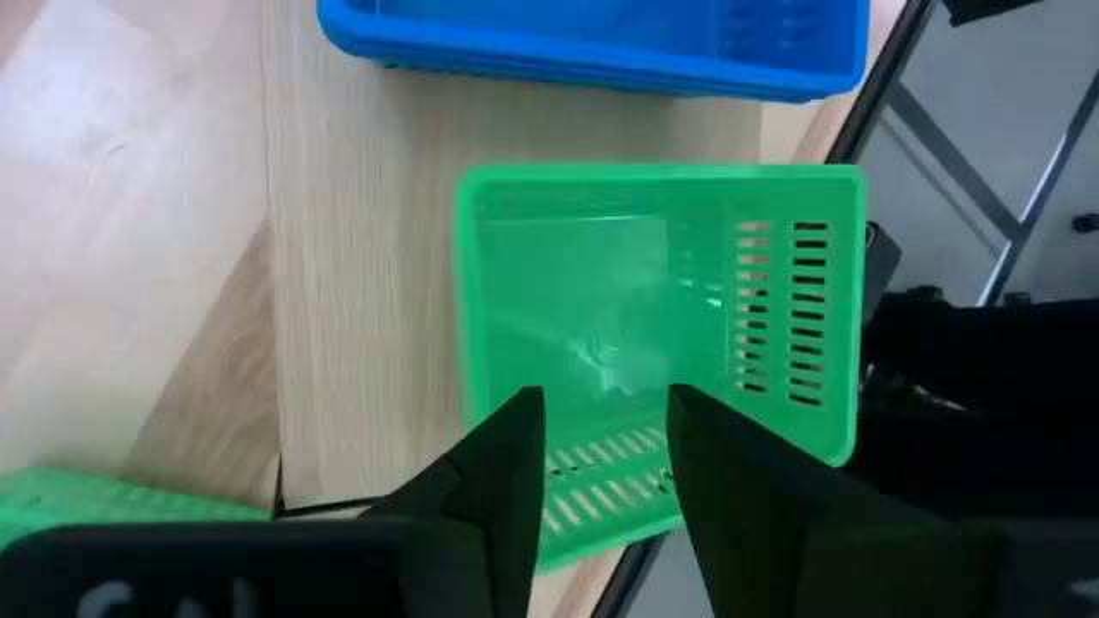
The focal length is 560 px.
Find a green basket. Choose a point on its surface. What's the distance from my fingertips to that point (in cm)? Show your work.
Where the fingertips would meet: pixel (606, 412), depth ≈ 11.0 cm
Green basket: pixel (636, 294), depth ≈ 23.7 cm
Forward = object depth - fingertip depth = 23.7 - 11.0 = 12.7 cm
Right of the fingertips ≈ 2.5 cm
Down from the fingertips ≈ -2.8 cm
Total distance = sqrt(forward^2 + right^2 + down^2) = sqrt(12.7^2 + 2.5^2 + (-2.8)^2) = 13.2 cm
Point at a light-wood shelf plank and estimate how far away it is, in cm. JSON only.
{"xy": [344, 309], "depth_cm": 19.3}
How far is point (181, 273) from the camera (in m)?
0.209
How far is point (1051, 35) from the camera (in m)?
1.623
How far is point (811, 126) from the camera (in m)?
0.312
